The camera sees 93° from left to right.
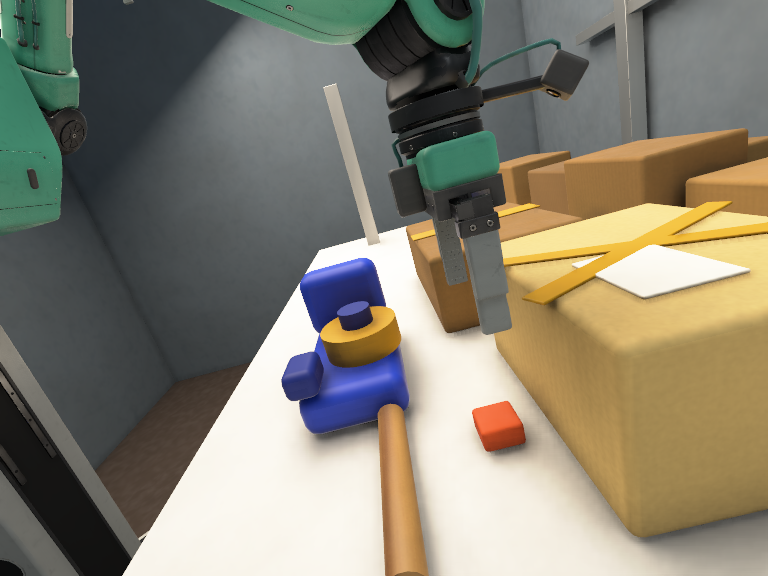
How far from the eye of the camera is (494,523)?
0.28 meters

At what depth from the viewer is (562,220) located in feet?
1.82

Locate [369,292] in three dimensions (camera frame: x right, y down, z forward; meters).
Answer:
(-0.022, 0.007, 0.543)

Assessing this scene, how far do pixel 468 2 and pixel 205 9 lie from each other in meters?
2.42

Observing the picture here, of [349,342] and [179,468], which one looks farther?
[179,468]

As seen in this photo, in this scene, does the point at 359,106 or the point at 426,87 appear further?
the point at 359,106

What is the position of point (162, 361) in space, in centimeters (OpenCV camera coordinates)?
(-155.2, 51.5, 256.2)

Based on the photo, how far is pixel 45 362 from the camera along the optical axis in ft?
5.76

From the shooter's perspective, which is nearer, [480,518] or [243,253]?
[480,518]

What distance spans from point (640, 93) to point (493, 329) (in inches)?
61.97

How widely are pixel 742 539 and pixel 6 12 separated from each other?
1.10 m

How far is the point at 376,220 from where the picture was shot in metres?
2.36

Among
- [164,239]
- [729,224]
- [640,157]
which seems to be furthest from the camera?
[164,239]

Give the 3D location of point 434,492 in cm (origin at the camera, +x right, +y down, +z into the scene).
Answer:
(4.4, 18.0, 32.1)

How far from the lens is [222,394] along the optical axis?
2271 millimetres

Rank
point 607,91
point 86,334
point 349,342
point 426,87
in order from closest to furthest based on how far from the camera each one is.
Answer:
point 426,87 → point 349,342 → point 607,91 → point 86,334

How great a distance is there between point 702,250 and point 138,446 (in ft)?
8.07

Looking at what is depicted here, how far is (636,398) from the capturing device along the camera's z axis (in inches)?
8.16

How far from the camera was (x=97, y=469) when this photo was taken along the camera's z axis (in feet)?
6.11

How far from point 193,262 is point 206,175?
1.857 feet

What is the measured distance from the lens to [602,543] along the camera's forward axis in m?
0.25

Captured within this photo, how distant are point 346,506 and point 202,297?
96.10 inches

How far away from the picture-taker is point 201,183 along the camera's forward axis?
2242 mm
